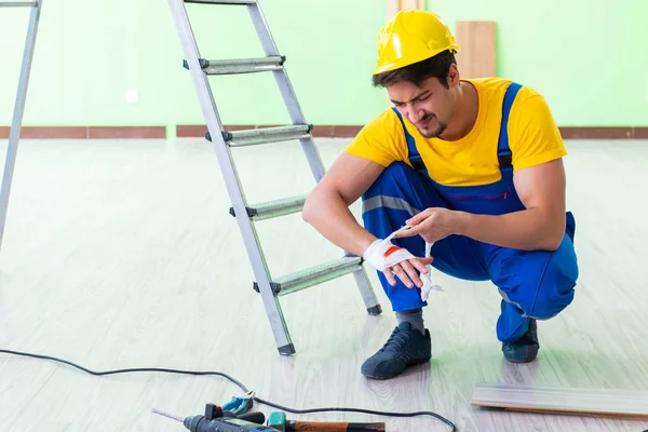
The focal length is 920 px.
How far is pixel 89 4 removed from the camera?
8172 mm

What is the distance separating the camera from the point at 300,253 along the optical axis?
4156 millimetres

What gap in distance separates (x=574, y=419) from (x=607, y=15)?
20.6ft

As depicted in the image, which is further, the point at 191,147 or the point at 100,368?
the point at 191,147

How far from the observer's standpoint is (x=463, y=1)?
26.3 ft

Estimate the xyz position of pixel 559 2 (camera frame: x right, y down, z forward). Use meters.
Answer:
(2.01, -1.82, 7.86)

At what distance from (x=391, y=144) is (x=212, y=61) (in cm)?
70

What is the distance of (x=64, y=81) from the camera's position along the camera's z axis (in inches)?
327

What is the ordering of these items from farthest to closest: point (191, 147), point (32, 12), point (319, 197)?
point (191, 147) > point (32, 12) > point (319, 197)

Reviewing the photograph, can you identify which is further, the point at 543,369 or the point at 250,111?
the point at 250,111

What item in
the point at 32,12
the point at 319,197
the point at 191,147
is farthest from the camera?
the point at 191,147

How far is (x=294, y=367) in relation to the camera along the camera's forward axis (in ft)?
8.73

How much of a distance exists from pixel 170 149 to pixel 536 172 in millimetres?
5592

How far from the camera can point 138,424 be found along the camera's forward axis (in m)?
2.26

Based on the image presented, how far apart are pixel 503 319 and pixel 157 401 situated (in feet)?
3.34

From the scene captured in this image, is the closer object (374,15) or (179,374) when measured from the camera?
(179,374)

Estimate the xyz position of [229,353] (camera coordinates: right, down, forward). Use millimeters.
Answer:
(-285, 416, 2791)

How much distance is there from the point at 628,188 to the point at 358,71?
10.5 feet

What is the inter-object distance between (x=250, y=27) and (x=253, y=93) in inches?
22.7

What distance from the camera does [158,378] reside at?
2.58 m

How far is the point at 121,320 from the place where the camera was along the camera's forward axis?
3.12m

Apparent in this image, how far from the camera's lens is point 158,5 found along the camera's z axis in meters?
8.14

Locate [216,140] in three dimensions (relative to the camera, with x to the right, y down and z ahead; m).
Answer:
(-0.32, -0.23, 2.78)
